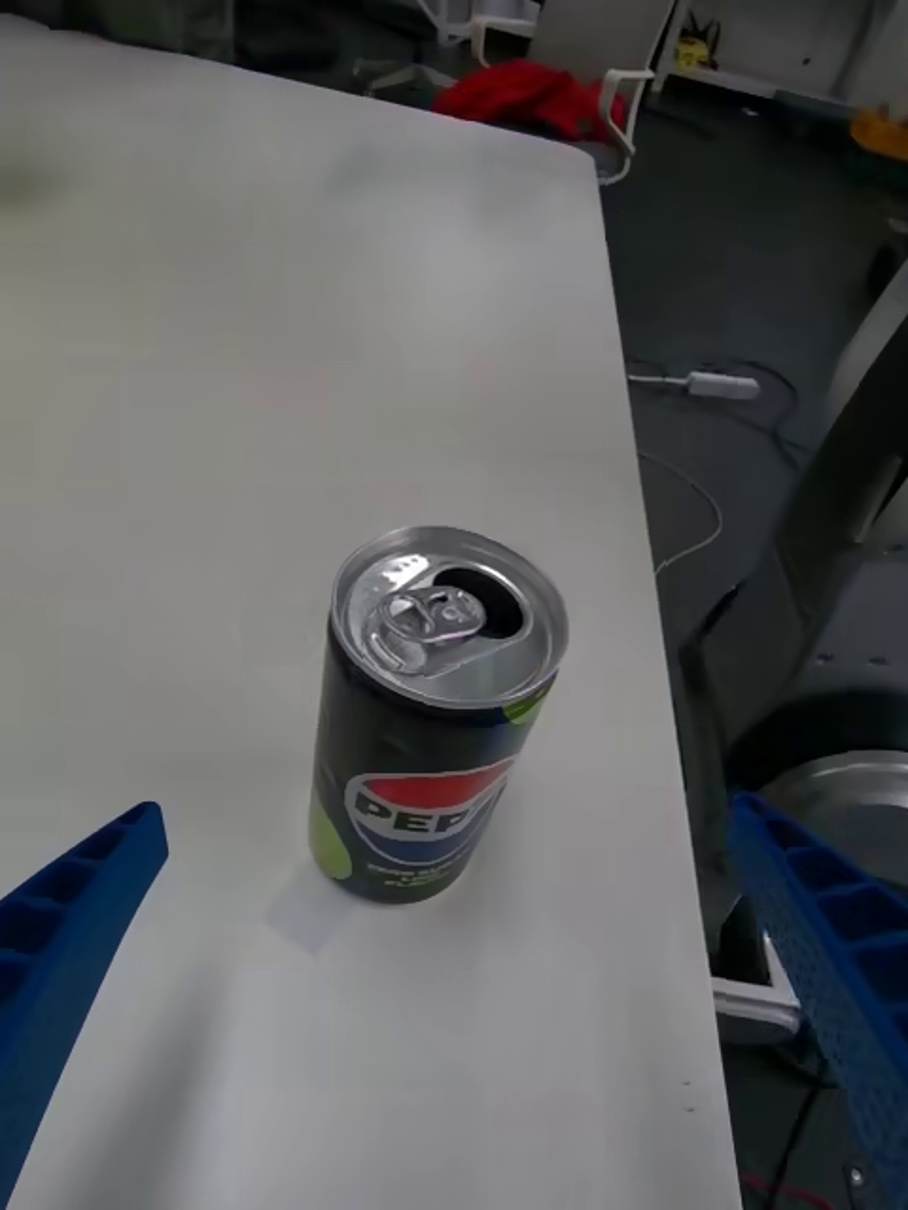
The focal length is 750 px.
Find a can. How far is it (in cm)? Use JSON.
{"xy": [434, 670], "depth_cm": 15.0}
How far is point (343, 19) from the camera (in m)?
4.048
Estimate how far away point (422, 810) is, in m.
0.173
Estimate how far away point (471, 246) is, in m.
0.581
